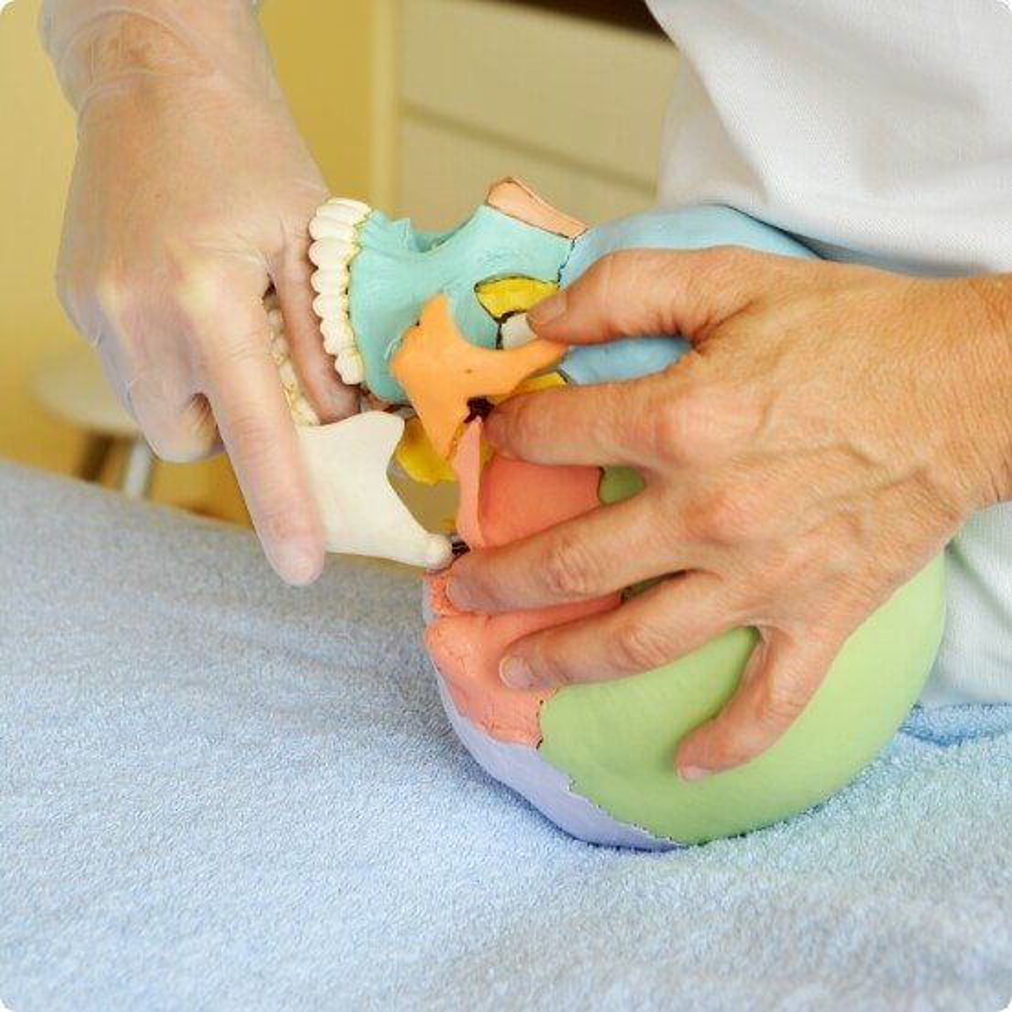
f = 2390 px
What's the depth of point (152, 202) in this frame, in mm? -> The camera is 704 mm from point (152, 202).
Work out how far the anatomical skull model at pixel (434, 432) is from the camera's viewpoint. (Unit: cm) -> Maybe 64.9 cm.
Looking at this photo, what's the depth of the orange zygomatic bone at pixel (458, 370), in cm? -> Close to 63.6 cm.
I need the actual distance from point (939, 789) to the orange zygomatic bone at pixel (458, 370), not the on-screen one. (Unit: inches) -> The distance is about 7.0 in.
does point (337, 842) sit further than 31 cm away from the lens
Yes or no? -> Yes.
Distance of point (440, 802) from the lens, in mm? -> The depth is 687 mm.
